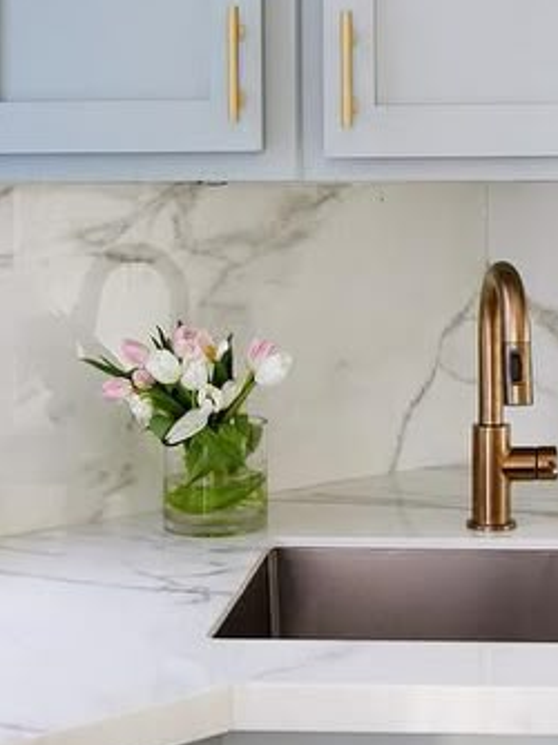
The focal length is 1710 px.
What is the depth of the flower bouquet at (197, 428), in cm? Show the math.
Edge pixels: (182, 322), (182, 533)
Physical size ≈ 24.9 cm
Size in the image = 533 − 322 = 211 px
Depth = focal length × physical size / size in the image = 1710 × 24.9 / 211 = 201.8 cm
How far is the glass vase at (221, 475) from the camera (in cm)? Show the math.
Edge pixels: (243, 413), (242, 535)
Physical size ≈ 14.3 cm
Size in the image = √((243 − 242)² + (535 − 413)²) = 122 px
Depth = focal length × physical size / size in the image = 1710 × 14.3 / 122 = 200.4 cm
